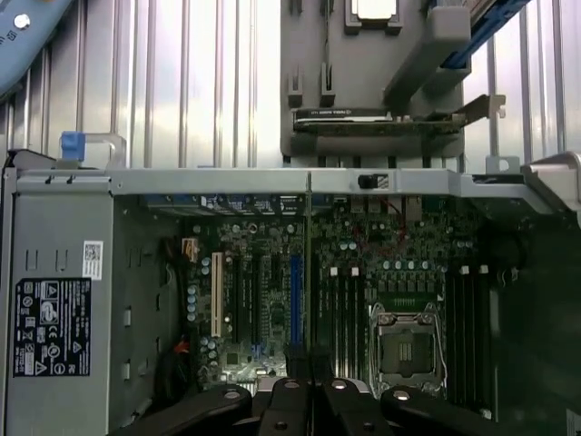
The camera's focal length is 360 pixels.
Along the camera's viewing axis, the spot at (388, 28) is 400 millimeters out.
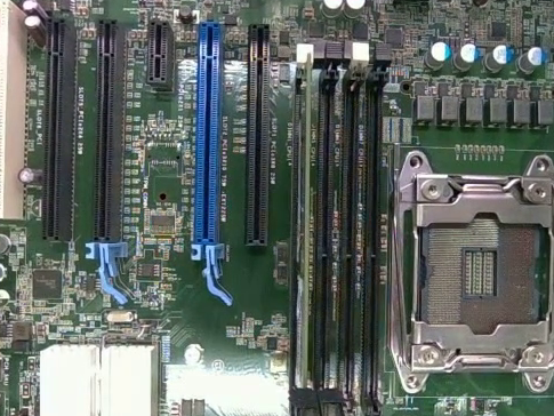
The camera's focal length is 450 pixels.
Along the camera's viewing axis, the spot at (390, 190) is 191 millimeters out.
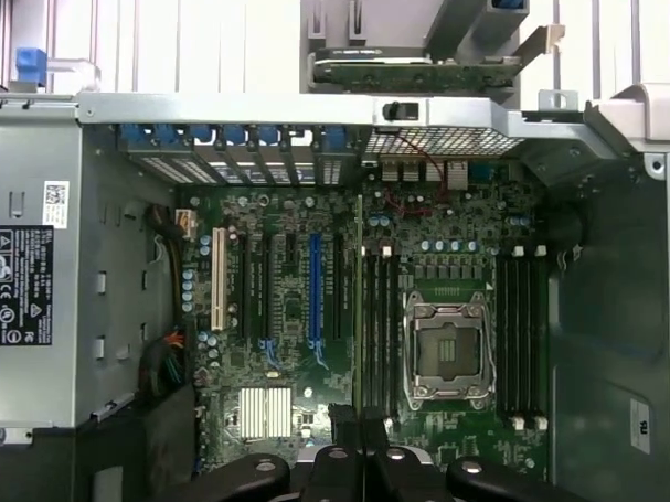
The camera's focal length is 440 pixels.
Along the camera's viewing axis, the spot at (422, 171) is 369 millimeters out.
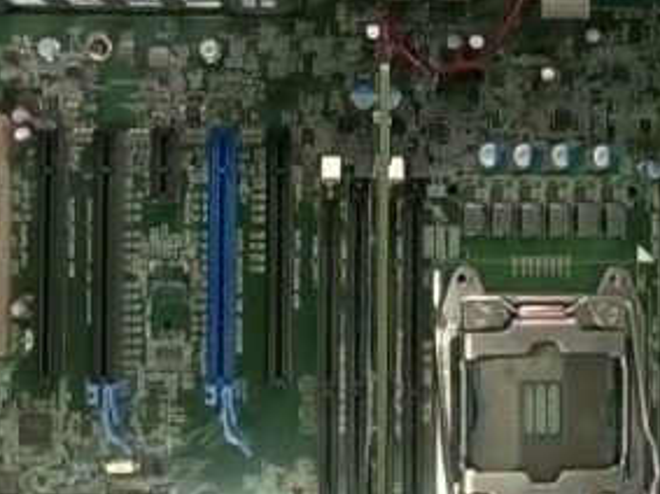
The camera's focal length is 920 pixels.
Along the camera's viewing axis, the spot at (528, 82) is 335 millimeters out.
